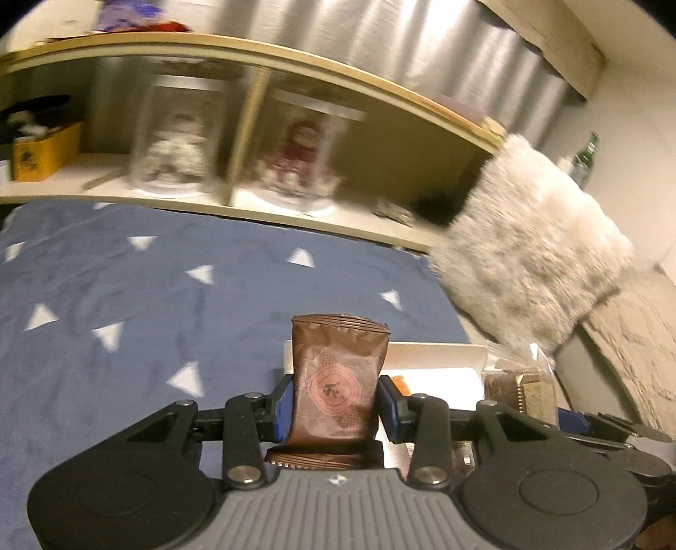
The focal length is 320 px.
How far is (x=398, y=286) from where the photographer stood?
528 mm

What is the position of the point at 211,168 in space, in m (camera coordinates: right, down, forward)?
(-0.228, -0.254, 0.498)

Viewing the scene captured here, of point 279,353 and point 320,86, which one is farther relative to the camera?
point 320,86

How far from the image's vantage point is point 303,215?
562 mm

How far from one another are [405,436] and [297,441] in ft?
0.162

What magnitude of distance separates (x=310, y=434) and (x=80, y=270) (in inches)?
14.70

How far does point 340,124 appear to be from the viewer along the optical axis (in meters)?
0.473

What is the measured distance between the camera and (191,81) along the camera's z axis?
1.152 feet

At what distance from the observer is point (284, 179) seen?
1.771ft

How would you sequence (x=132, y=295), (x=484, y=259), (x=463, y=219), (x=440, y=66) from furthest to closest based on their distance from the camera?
(x=440, y=66)
(x=463, y=219)
(x=484, y=259)
(x=132, y=295)

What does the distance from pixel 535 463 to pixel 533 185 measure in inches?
22.60

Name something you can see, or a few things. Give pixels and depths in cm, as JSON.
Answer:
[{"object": "pink emblem", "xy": [338, 377], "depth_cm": 13.8}]

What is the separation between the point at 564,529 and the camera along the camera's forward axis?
0.035 meters

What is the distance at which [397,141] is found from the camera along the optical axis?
730 mm

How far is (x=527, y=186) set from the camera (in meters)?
0.466

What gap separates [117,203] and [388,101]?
0.476 m

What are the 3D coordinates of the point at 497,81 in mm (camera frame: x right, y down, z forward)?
(477, -675, 664)
